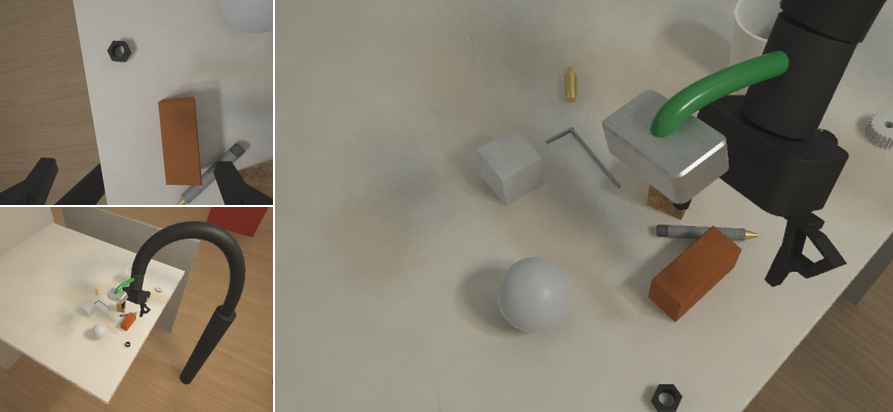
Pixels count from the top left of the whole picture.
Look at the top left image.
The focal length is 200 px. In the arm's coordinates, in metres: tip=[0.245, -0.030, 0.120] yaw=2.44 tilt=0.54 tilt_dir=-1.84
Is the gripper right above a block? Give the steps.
Block: at (179, 141)
Spot straight below the gripper: (161, 125)
Offset right in the picture ≈ 0.020 m
Offset up in the picture ≈ -0.005 m
Picture right, in the arm's axes = (cos(yaw), sin(yaw)) = (cos(2.44), sin(2.44)) = (-0.764, 0.645)
Picture up, in the arm's axes = (-sin(yaw), cos(yaw)) = (-0.645, -0.764)
Move = offset right × picture right + offset up × picture up = 0.020 × (-0.764, 0.645) + (-0.005) × (-0.645, -0.764) = (-0.012, 0.017) m
Goal = tip + move = (0.245, -0.030) + (-0.012, 0.017) = (0.233, -0.013) m
Length of the move = √((-0.012)² + 0.017²) = 0.021 m
Lined up (within 0.02 m)? 0.021 ≥ 0.02, so no
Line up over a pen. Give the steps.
Pen: at (209, 175)
Spot straight below the gripper: (161, 125)
Offset right in the picture ≈ 0.048 m
Offset up in the picture ≈ -0.041 m
Picture right, in the arm's axes = (cos(yaw), sin(yaw)) = (cos(2.44), sin(2.44)) = (-0.764, 0.645)
Picture up, in the arm's axes = (-sin(yaw), cos(yaw)) = (-0.645, -0.764)
Move = offset right × picture right + offset up × picture up = 0.048 × (-0.764, 0.645) + (-0.041) × (-0.645, -0.764) = (-0.010, 0.062) m
Goal = tip + move = (0.245, -0.030) + (-0.010, 0.062) = (0.235, 0.032) m
Length of the move = √((-0.010)² + 0.062²) = 0.063 m
Lined up to begin with (within 0.02 m)? 0.063 ≥ 0.02, so no
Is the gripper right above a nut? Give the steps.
Nut: at (114, 48)
Spot straight below the gripper: (161, 125)
Offset right in the picture ≈ -0.049 m
Offset up in the picture ≈ 0.075 m
Picture right, in the arm's axes = (cos(yaw), sin(yaw)) = (cos(2.44), sin(2.44)) = (-0.764, 0.645)
Picture up, in the arm's axes = (-sin(yaw), cos(yaw)) = (-0.645, -0.764)
Move = offset right × picture right + offset up × picture up = -0.049 × (-0.764, 0.645) + 0.075 × (-0.645, -0.764) = (-0.011, -0.089) m
Goal = tip + move = (0.245, -0.030) + (-0.011, -0.089) = (0.234, -0.119) m
Length of the move = √((-0.011)² + (-0.089)²) = 0.090 m
Lined up (within 0.02 m)? 0.090 ≥ 0.02, so no
